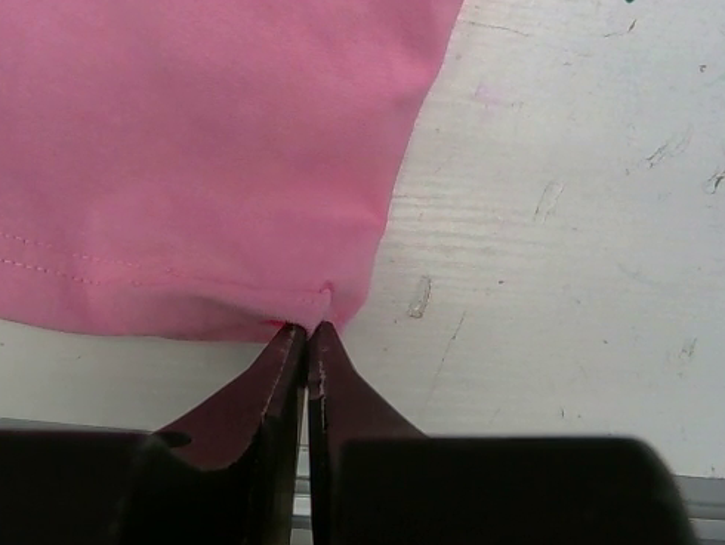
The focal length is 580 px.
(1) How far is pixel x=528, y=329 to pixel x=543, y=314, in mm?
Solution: 7 mm
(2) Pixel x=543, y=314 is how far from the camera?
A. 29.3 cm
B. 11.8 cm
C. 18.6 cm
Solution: C
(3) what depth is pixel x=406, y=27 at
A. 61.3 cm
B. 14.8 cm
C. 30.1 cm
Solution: B
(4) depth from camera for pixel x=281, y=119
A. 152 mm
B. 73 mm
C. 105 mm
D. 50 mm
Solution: A
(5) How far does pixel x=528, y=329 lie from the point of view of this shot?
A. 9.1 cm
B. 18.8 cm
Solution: B
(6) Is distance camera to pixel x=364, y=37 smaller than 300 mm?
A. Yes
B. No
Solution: A
